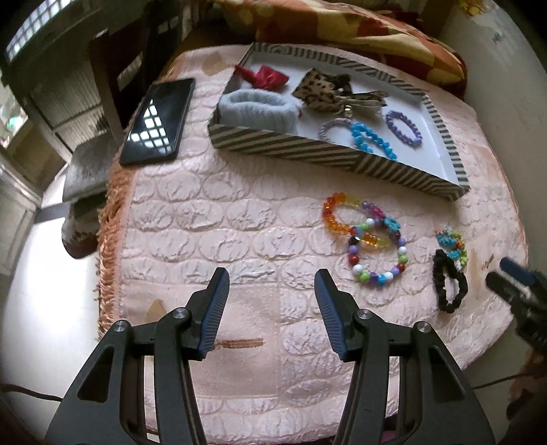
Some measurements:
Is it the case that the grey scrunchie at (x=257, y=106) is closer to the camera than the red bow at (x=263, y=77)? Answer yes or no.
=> Yes
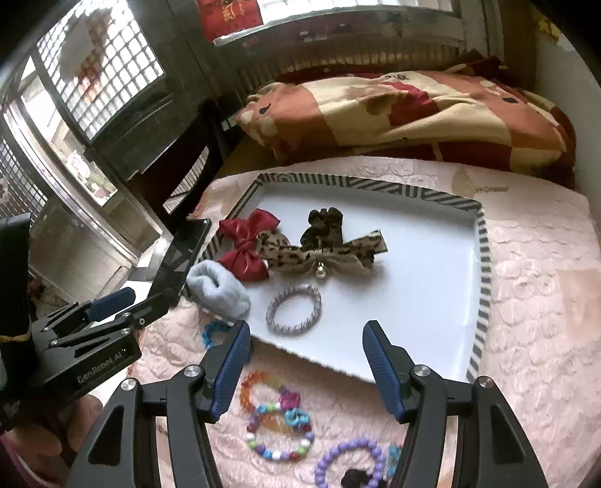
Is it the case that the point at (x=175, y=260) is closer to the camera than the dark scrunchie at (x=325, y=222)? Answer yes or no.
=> No
